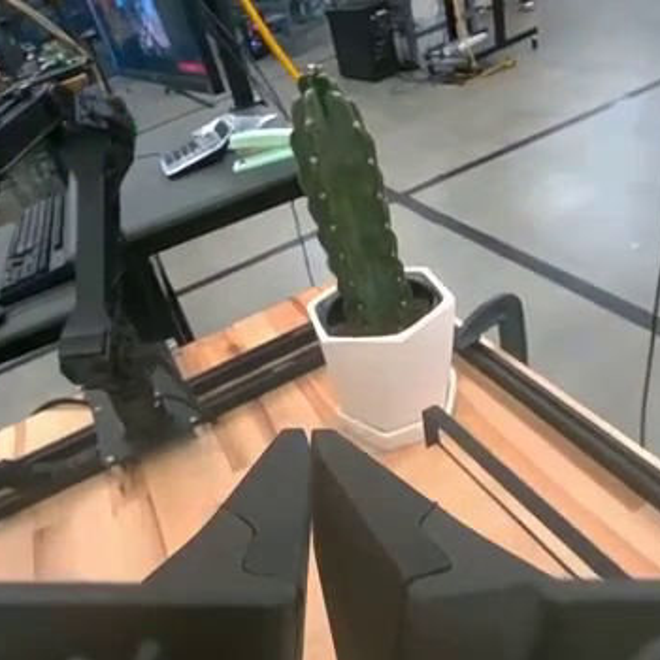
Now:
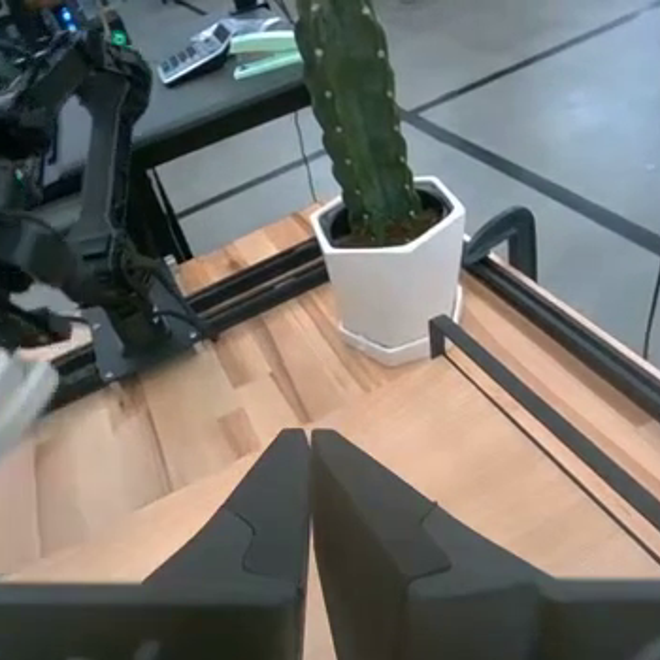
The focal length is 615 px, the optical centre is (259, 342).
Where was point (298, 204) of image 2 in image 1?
[296, 287]
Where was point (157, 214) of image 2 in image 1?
[159, 298]
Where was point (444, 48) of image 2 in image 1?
[432, 134]
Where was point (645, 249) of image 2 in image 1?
[635, 325]
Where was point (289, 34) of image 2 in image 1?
[284, 133]
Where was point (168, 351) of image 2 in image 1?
[169, 435]
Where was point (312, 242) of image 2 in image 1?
[309, 327]
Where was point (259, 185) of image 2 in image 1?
[257, 264]
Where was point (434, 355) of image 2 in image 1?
[429, 444]
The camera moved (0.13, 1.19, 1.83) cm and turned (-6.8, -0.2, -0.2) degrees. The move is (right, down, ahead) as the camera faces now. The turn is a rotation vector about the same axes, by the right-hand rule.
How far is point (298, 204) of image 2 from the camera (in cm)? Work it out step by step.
Same point in image 1: (296, 287)
Lens distortion: small
With the camera's turn undone = (296, 287) rotated by (6.8, 0.2, 0.2) degrees = (299, 212)
Shift in y = 212 - 204 = 8 px, too small to triangulate
Estimated depth ≈ 257.6 cm
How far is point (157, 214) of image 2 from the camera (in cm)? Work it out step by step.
Same point in image 1: (159, 298)
Lens distortion: small
With the camera's turn undone = (159, 298) rotated by (6.8, 0.2, 0.2) degrees = (160, 223)
Shift in y = 223 - 214 = 9 px, too small to triangulate
Estimated depth ≈ 100.4 cm
